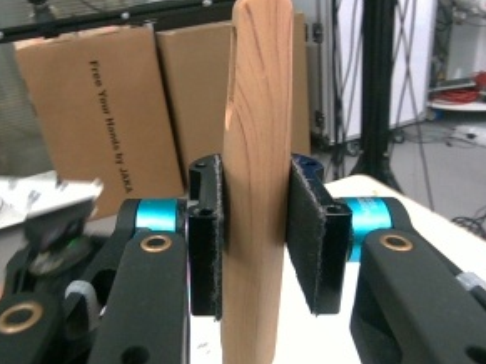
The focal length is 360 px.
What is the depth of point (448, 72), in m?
2.79
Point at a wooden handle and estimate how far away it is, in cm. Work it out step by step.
Location: (258, 109)
Opposite edges: (227, 181), (287, 183)
Apparent span = sqrt((287 - 227)**2 + (183 - 181)**2) = 60 px
Physical span ~ 1.6 cm
Distance from the camera = focal length * physical span / apparent span = 360 * 1.6 / 60 = 9.6 cm
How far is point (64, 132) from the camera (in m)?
1.73
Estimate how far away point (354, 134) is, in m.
1.65
